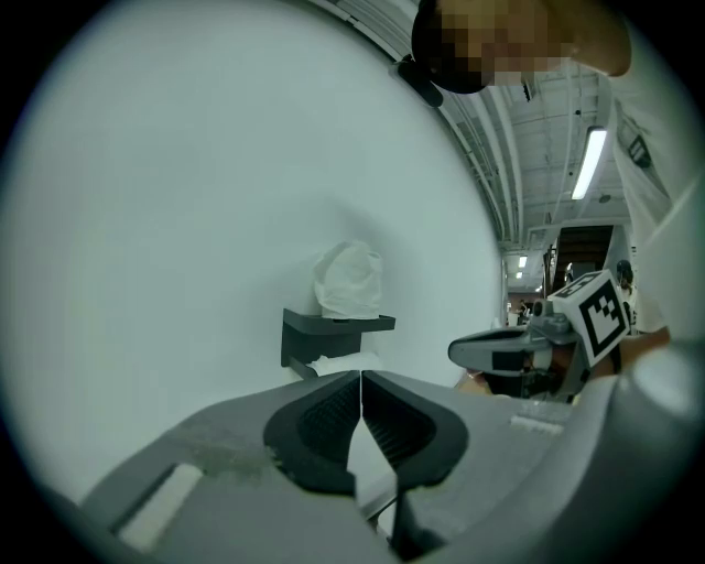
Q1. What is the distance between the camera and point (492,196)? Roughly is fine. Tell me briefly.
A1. Roughly 68 in.

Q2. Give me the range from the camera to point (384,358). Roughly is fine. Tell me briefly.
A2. Depth: 16 in.

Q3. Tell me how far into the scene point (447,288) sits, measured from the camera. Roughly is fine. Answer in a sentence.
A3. Its depth is about 27 in.

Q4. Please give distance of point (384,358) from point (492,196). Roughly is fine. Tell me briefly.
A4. Estimated: 103 in.

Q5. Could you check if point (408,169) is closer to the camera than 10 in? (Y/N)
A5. N

